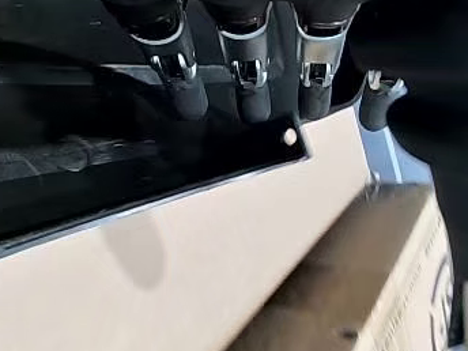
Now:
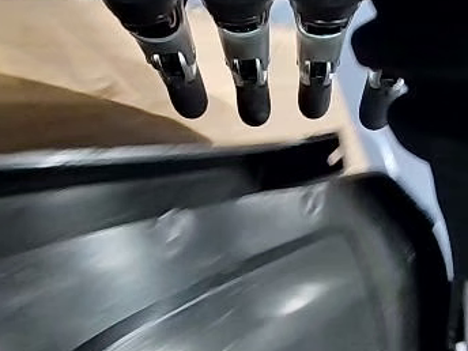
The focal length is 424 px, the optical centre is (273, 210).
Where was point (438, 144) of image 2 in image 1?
on the gripper
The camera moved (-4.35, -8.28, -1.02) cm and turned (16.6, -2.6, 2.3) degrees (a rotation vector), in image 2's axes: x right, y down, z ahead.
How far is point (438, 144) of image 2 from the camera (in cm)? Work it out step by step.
Same point in image 1: it moves with the camera, so can't triangulate
Depth by eye ≈ 6.3 cm
